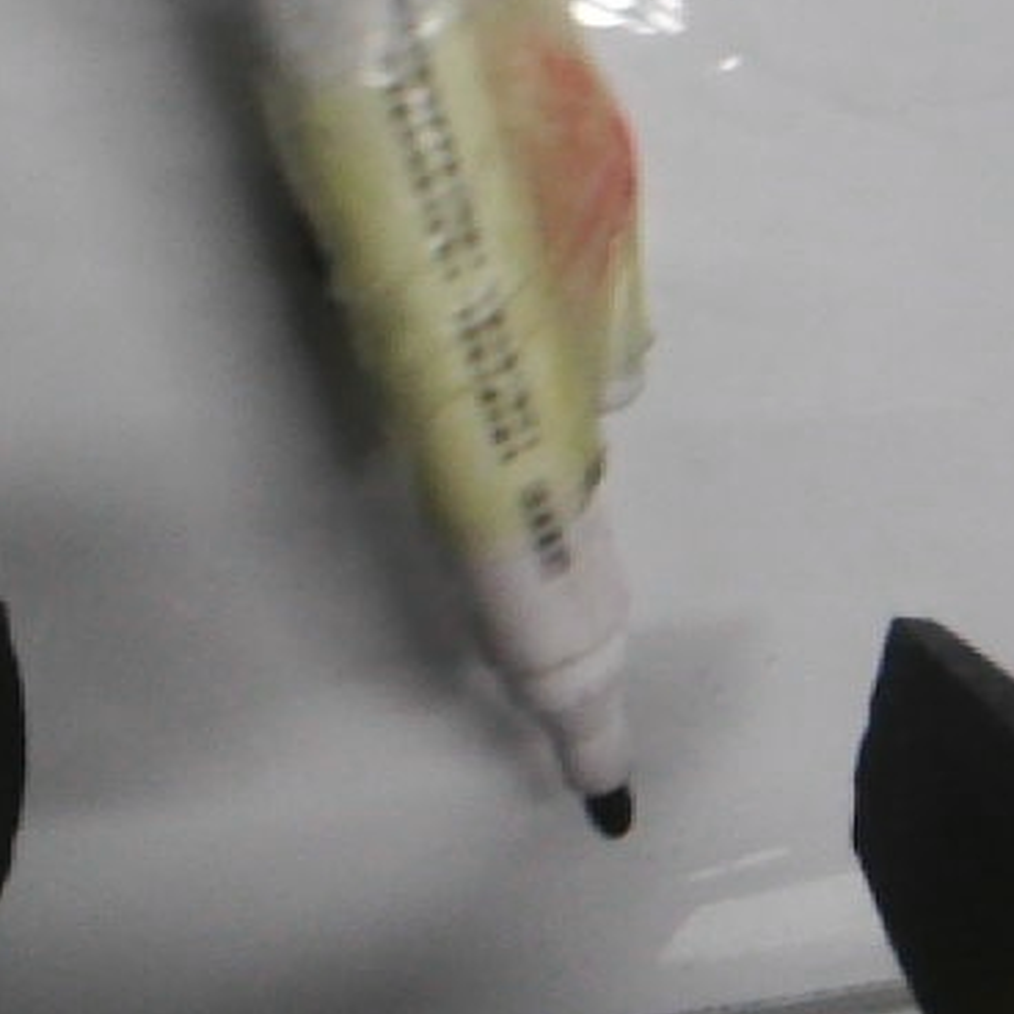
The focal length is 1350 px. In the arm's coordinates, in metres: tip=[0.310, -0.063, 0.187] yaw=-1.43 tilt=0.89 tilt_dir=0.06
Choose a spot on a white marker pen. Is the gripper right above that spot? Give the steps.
White marker pen: at (447, 304)
Going straight down, the gripper lands at: (399, 801)
Error right in the picture ≈ -0.005 m (measured in the arm's xy plane; from this camera angle, the point appears right of the landing spot)
Error up in the picture ≈ 0.025 m
Picture right, in the arm's axes = (cos(yaw), sin(yaw)) = (cos(-1.43), sin(-1.43)) = (0.140, -0.990)
Picture up, in the arm's axes = (-sin(yaw), cos(yaw)) = (0.990, 0.140)
Move = error right × picture right + error up × picture up = -0.005 × (0.140, -0.990) + 0.025 × (0.990, 0.140) = (0.024, 0.008) m
Target = tip + move = (0.310, -0.063) + (0.024, 0.008) = (0.334, -0.055) m
Length of the move = √(0.024² + 0.008²) = 0.025 m
Lined up (within 0.02 m)? 0.025 ≥ 0.02, so no
